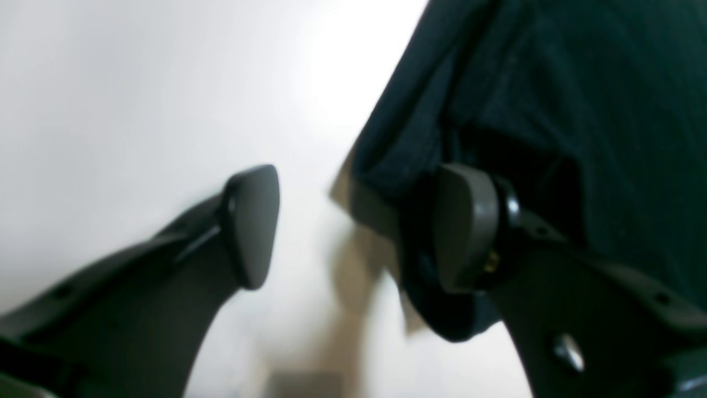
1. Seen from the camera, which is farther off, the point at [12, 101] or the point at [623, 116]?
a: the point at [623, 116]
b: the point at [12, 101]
a
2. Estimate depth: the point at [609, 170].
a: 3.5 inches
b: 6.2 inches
b
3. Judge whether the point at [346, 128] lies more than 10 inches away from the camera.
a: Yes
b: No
b
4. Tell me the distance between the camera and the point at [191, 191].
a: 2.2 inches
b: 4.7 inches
b
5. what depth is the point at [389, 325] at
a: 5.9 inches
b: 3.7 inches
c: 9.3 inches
a
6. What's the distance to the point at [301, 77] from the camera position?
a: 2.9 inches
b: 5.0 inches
b
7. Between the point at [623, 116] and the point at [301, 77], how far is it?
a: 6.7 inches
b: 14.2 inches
a
